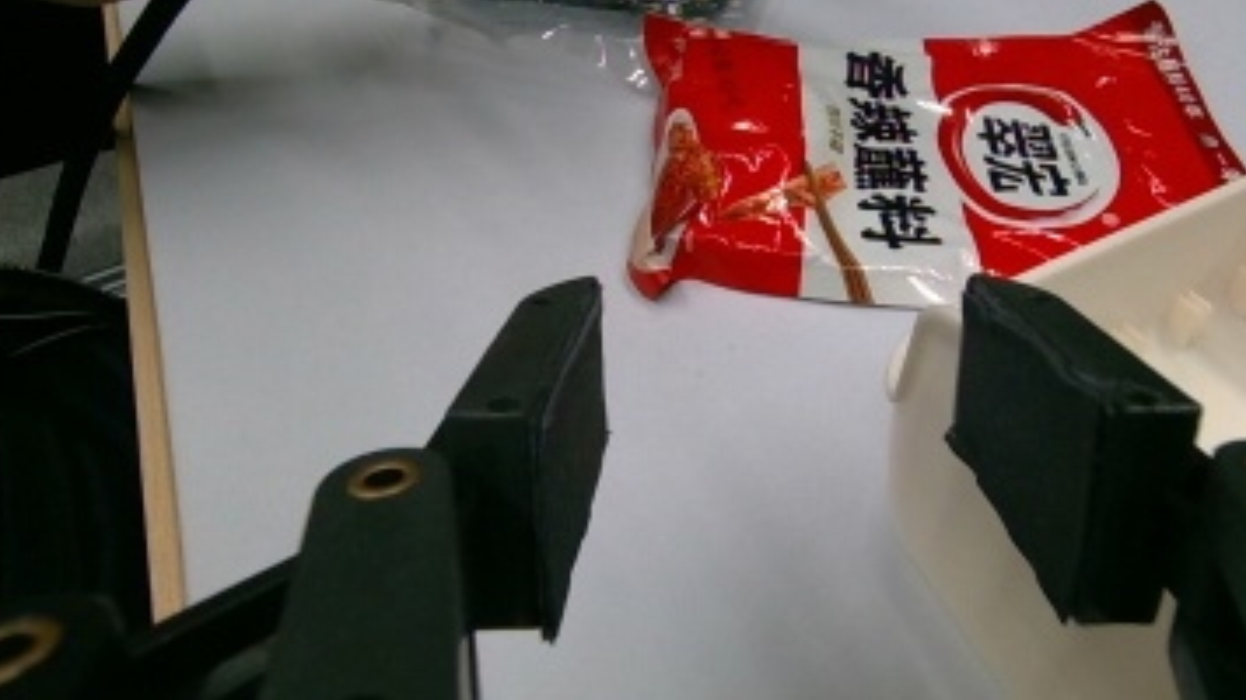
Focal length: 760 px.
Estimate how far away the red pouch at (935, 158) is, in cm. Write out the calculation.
Physical size ≈ 20.9 cm
Opposite edges: (656, 166), (1230, 150)
Apparent size = √((1230 - 656)² + (166 - 150)²) = 574 px
Distance = focal length × physical size / apparent size = 760 × 20.9 / 574 = 27.7 cm
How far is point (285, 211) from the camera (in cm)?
28.8
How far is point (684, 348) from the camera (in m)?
0.232
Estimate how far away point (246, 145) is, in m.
0.320
